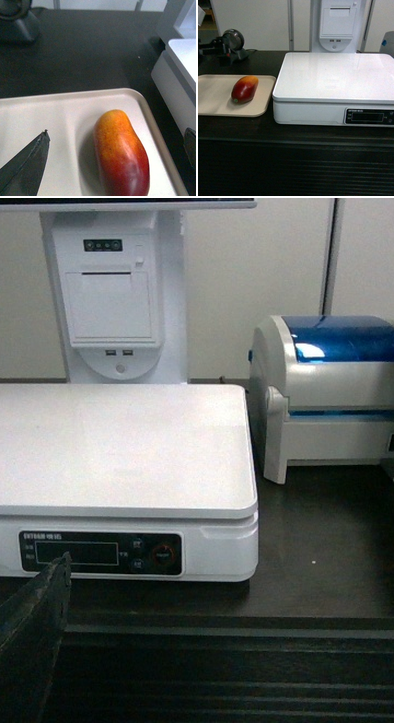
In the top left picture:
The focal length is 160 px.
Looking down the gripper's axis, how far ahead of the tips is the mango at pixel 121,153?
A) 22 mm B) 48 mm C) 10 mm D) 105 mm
B)
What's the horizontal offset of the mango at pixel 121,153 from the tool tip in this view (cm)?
1.3 cm to the right.
